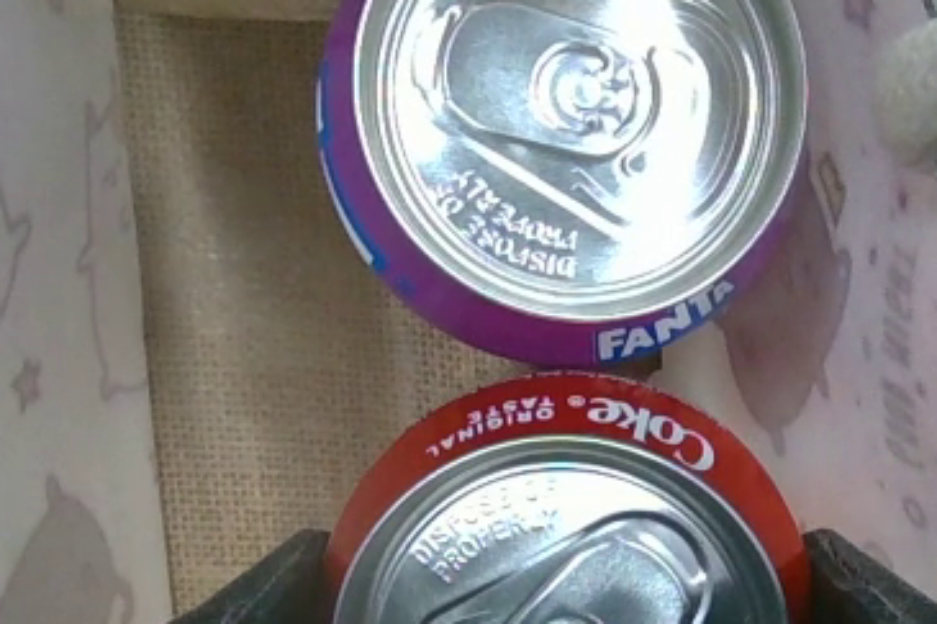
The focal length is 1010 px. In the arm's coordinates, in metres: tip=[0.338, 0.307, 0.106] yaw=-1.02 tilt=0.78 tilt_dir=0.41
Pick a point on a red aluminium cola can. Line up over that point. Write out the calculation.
Red aluminium cola can: pixel (573, 571)
Going straight down, the gripper lands at: (569, 549)
Offset right in the picture ≈ -0.003 m
Offset up in the picture ≈ 0.005 m, ignoring height (the point only appears below the landing spot because of the viewpoint)
Picture right, in the arm's axes = (cos(yaw), sin(yaw)) = (cos(-1.02), sin(-1.02)) = (0.523, -0.852)
Picture up, in the arm's axes = (-sin(yaw), cos(yaw)) = (0.852, 0.523)
Move = offset right × picture right + offset up × picture up = -0.003 × (0.523, -0.852) + 0.005 × (0.852, 0.523) = (0.003, 0.005) m
Goal = tip + move = (0.338, 0.307) + (0.003, 0.005) = (0.341, 0.312) m
Distance to move = √(0.003² + 0.005²) = 0.006 m
Lined up before moving (within 0.02 m)? 0.006 < 0.02, so yes
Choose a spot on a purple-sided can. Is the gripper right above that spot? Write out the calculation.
Purple-sided can: pixel (563, 75)
Going straight down, the gripper lands at: (569, 549)
Offset right in the picture ≈ -0.003 m
Offset up in the picture ≈ 0.062 m
Picture right, in the arm's axes = (cos(yaw), sin(yaw)) = (cos(-1.02), sin(-1.02)) = (0.523, -0.852)
Picture up, in the arm's axes = (-sin(yaw), cos(yaw)) = (0.852, 0.523)
Move = offset right × picture right + offset up × picture up = -0.003 × (0.523, -0.852) + 0.062 × (0.852, 0.523) = (0.051, 0.035) m
Goal = tip + move = (0.338, 0.307) + (0.051, 0.035) = (0.389, 0.342) m
Distance to move = √(0.051² + 0.035²) = 0.062 m
Lined up (within 0.02 m)? 0.062 ≥ 0.02, so no
